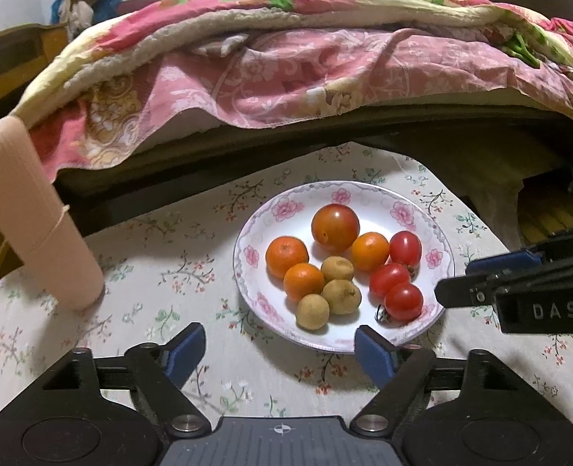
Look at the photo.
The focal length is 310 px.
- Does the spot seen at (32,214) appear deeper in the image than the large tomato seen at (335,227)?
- no
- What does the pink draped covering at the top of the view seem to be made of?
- Fabric
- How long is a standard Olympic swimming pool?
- 50 metres
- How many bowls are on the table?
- One bowl
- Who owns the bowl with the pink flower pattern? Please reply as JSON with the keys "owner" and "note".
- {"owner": null, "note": "The photo can't show who owns the bowl."}
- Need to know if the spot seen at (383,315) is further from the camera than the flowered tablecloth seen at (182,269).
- no
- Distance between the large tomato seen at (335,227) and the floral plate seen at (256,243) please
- A straight line from the large tomato seen at (335,227) to the floral plate seen at (256,243) would be 6.9 centimeters long.
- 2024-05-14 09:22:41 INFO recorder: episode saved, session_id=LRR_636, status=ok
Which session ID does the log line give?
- LRR_636
